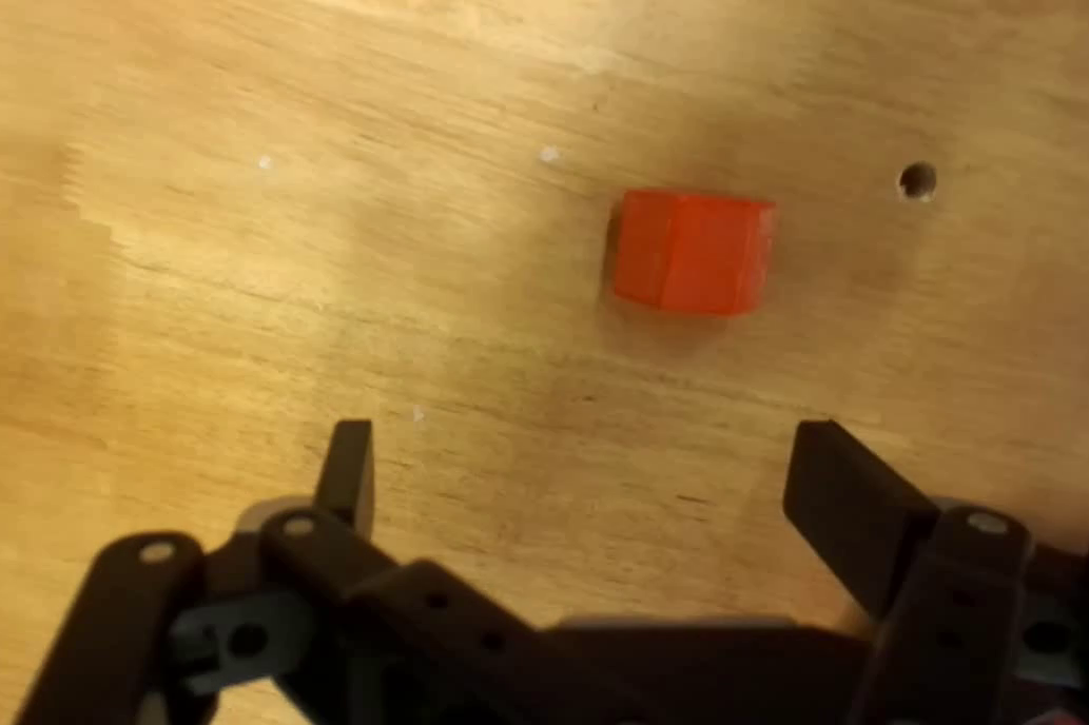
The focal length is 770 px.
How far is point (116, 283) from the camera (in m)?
0.245
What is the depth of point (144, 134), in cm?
23.1
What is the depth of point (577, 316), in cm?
23.4
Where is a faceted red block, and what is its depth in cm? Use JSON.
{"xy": [696, 253], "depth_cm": 19.2}
